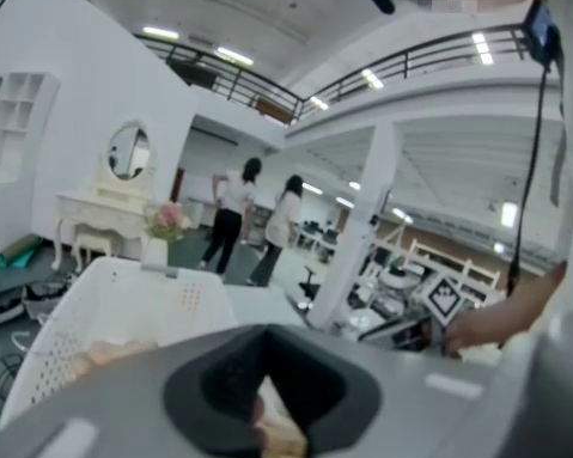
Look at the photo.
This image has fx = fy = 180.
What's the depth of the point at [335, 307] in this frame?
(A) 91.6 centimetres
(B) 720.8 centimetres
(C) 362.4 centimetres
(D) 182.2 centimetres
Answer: D
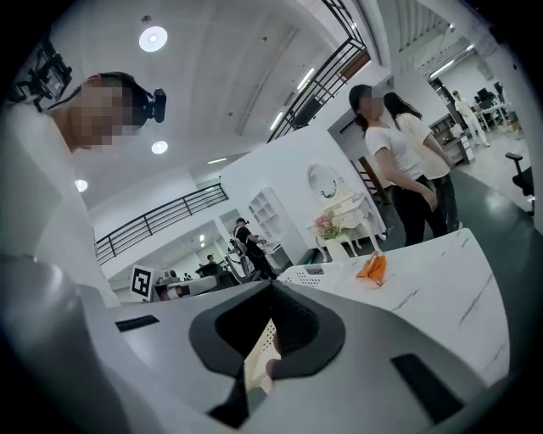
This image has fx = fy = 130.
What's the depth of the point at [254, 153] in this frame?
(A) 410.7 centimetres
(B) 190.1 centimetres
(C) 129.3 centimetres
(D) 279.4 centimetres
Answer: D
